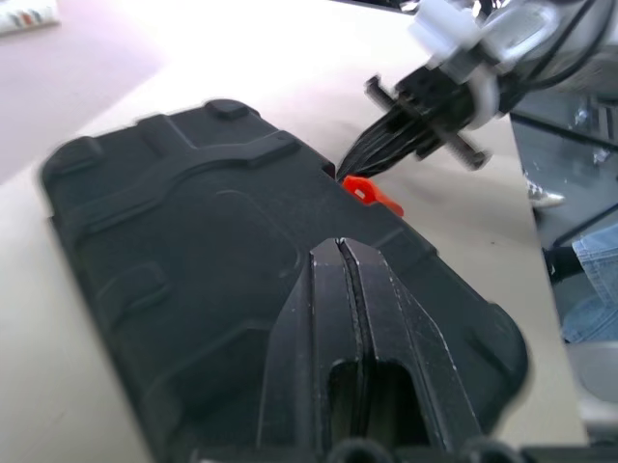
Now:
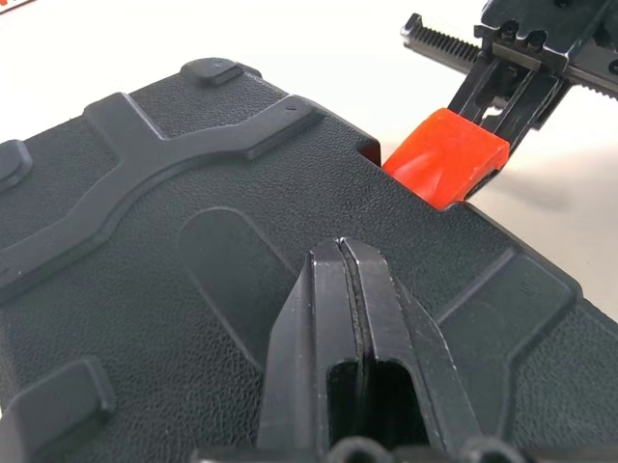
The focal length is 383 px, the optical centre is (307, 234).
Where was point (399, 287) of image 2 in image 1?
on the gripper
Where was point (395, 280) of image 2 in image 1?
on the gripper
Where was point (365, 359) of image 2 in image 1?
on the gripper
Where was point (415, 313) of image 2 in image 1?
on the gripper
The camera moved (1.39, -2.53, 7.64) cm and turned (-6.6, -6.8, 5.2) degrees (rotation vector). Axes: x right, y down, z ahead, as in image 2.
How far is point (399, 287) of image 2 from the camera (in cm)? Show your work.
Same point in image 1: it moves with the camera, so can't triangulate
Estimated depth ≈ 7.7 cm
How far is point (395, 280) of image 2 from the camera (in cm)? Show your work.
Same point in image 1: it moves with the camera, so can't triangulate
Estimated depth ≈ 8.0 cm
